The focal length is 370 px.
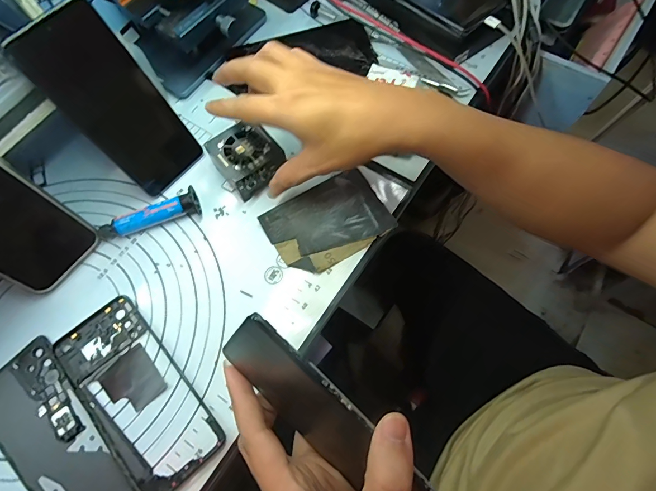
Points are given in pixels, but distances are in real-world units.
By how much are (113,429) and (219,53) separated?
0.391 metres

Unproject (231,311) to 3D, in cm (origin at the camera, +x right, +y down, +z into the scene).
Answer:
(-8.6, 5.8, 33.1)

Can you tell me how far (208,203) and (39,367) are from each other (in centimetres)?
19.9

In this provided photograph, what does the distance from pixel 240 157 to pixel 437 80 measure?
23.6cm

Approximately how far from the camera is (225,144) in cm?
35.1

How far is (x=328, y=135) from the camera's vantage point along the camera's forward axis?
0.272m

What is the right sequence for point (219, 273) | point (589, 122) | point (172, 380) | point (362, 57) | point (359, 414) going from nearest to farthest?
1. point (359, 414)
2. point (172, 380)
3. point (219, 273)
4. point (362, 57)
5. point (589, 122)

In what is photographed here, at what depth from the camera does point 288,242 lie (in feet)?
1.155

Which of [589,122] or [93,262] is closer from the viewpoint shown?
[93,262]

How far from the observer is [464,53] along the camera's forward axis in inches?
16.59

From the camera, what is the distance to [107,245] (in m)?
0.355

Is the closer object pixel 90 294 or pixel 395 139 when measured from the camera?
pixel 395 139

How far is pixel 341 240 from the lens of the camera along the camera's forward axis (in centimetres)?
35.1

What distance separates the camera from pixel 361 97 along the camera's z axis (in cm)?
26.7

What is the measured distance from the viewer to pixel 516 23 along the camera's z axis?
17.04 inches

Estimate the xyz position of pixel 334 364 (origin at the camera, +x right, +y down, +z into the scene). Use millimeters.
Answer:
(13, 243, 763)

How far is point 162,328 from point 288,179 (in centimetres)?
16.9

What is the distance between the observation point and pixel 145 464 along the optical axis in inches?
11.25

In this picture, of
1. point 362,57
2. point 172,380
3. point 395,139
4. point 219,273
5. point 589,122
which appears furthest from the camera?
point 589,122

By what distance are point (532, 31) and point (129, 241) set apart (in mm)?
507

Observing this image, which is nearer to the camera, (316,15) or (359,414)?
(359,414)

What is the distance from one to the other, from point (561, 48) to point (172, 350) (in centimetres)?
55.1

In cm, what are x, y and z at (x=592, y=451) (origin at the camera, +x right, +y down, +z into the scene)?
(20.1, 15.7, 28.3)
